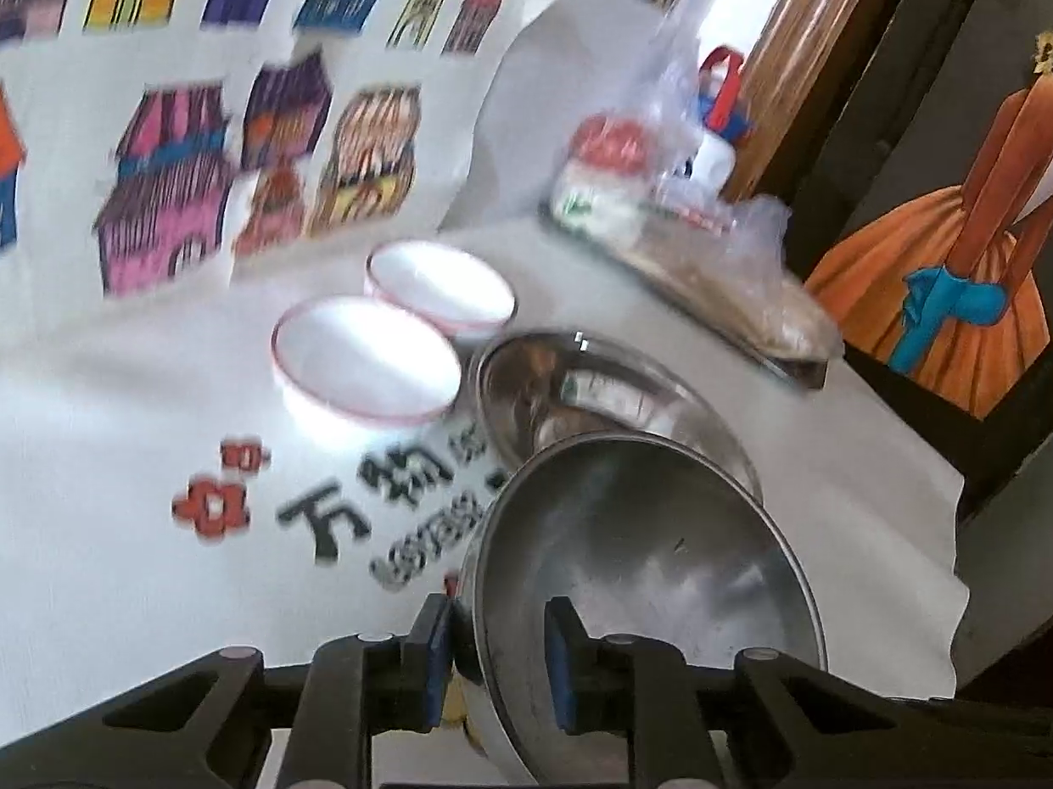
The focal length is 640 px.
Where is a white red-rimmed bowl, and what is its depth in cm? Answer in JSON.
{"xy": [366, 360], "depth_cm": 31.7}
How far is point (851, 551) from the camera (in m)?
0.389
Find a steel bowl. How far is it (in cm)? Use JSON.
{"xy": [540, 387], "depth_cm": 34.7}
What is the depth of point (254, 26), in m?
0.234
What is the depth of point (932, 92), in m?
0.669
